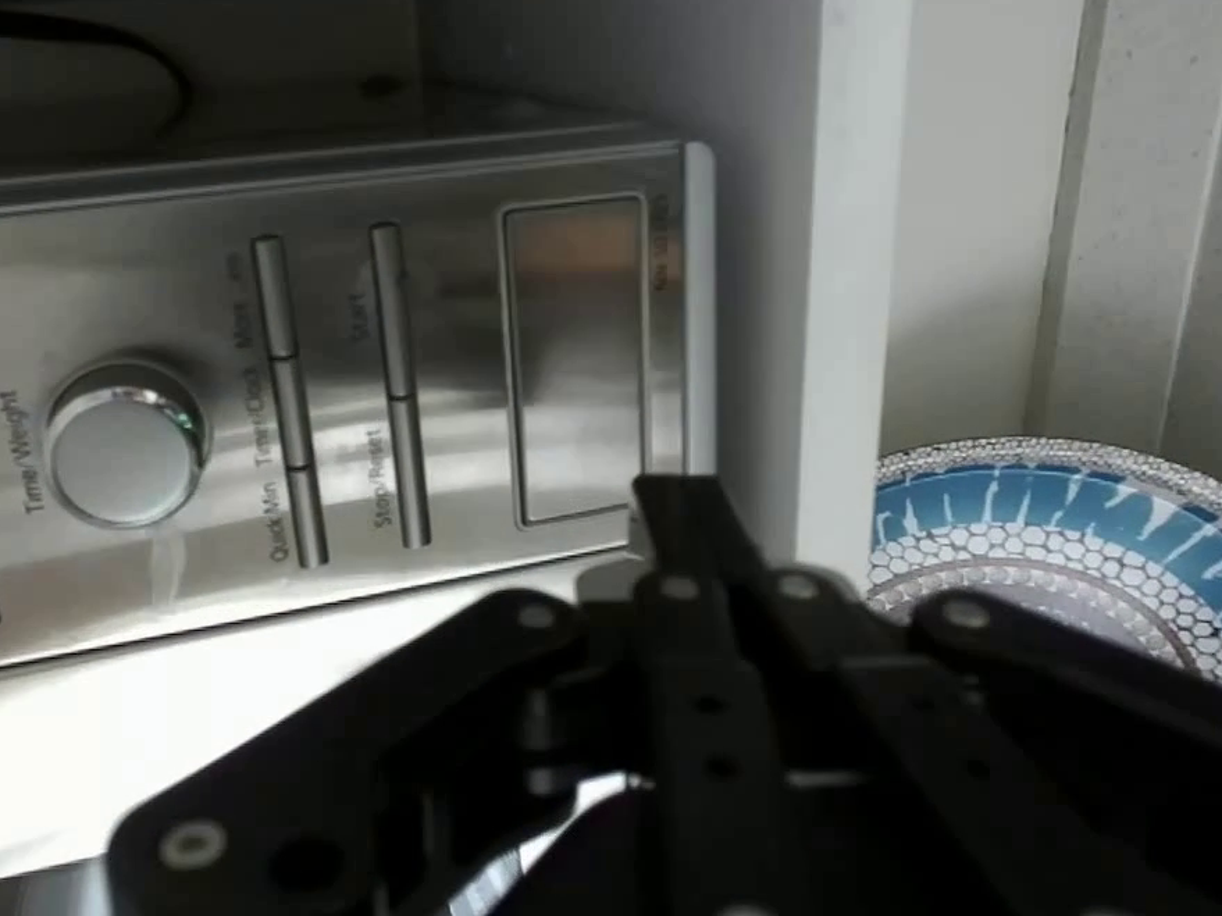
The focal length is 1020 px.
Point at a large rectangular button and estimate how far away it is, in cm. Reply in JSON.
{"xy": [577, 374], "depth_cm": 20.7}
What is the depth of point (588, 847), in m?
0.09
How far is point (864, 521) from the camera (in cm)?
22.7
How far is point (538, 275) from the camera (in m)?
0.20
